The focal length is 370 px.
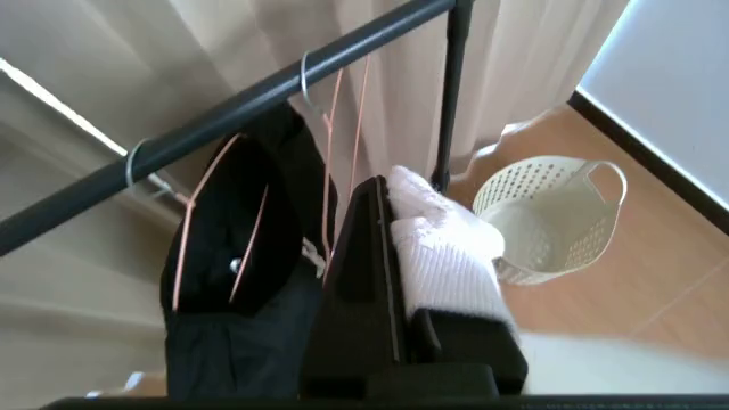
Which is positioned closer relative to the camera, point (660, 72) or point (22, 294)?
point (22, 294)

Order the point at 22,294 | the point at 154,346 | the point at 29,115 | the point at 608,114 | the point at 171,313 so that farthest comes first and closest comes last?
the point at 608,114 → the point at 154,346 → the point at 22,294 → the point at 29,115 → the point at 171,313

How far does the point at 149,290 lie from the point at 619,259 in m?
1.539

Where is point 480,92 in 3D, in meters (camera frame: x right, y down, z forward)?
(0.348, -0.318, 1.087)

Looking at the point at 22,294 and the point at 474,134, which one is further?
the point at 474,134

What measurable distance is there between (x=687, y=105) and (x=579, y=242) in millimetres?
580

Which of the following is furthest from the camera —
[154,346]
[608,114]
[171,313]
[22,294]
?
[608,114]

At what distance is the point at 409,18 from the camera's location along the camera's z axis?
313mm

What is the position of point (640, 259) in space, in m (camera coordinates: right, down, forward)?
(1.023, 0.208, 1.350)

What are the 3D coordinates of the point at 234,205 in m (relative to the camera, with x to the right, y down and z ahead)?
(-0.156, 0.004, 0.466)

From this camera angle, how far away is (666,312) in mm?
1262

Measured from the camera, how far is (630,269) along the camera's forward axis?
1339 mm

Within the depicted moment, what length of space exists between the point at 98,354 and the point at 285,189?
99.4 centimetres

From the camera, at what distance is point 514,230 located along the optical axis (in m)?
1.420

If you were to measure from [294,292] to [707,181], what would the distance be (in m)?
1.552

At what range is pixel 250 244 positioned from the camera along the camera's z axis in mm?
482

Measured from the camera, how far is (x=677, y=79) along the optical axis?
1224 mm

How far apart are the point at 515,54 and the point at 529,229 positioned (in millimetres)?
669

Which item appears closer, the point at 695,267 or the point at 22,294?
the point at 22,294

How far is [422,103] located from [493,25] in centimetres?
24.1

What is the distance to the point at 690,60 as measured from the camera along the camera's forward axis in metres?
1.160

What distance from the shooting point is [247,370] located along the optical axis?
0.482m

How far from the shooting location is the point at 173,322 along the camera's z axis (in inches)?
14.82
